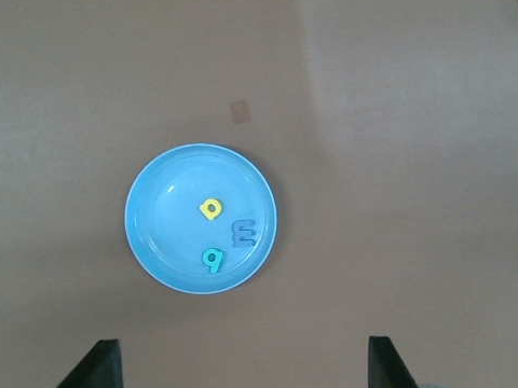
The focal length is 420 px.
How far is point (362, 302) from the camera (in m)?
0.579
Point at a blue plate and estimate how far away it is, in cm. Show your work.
Location: (157, 249)
Edges: (124, 219), (276, 219)
Size in pixels = 276 - 124 = 152 px
Actual size: about 19.8 cm
Distance from the camera = focal length * actual size / size in pixels = 420 * 19.8 / 152 = 54.7 cm
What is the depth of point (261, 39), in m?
0.552
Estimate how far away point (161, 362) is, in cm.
58.2
